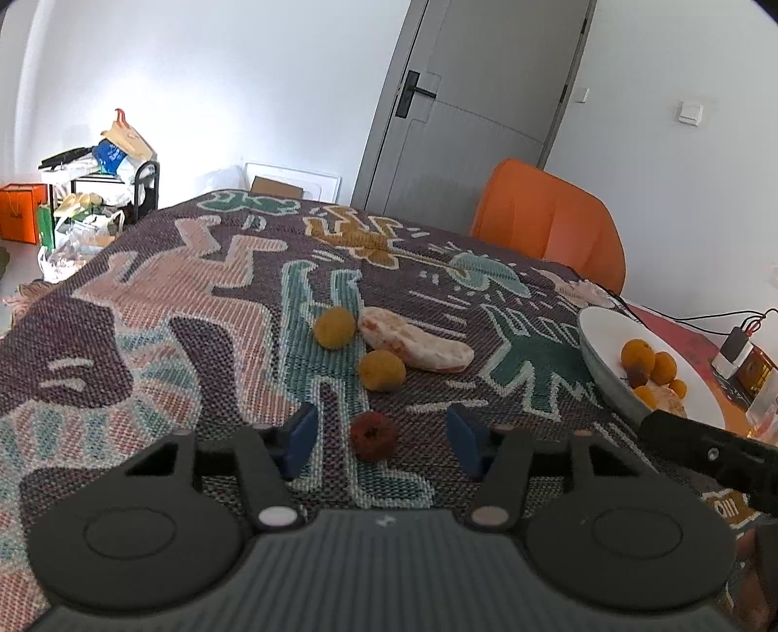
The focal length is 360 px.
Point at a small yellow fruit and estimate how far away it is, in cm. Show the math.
Position in the image: (336, 325)
Endpoints: (319, 344), (350, 313)
Size in the image = sqrt((350 - 319)^2 + (344 - 313)^2) = 44 px
Real size: about 2.8 cm
Depth = focal length * real size / size in the image = 360 * 2.8 / 44 = 22.9 cm
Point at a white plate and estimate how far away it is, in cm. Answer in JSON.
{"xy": [603, 330], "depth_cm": 34.4}
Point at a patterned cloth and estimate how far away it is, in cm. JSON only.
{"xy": [187, 325], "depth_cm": 20.9}
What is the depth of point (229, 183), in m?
1.390
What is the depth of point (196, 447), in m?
0.082
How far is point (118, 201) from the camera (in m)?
1.271
